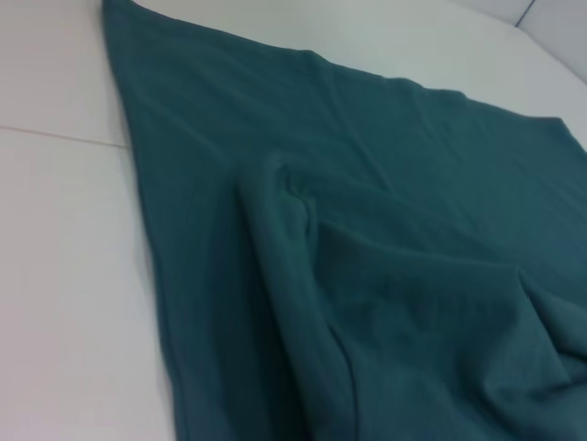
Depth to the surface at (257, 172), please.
The surface at (257, 172) sits about 33.7 cm away.
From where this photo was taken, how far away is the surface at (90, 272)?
23.3 cm or so.
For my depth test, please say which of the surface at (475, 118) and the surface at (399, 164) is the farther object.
Farther: the surface at (475, 118)
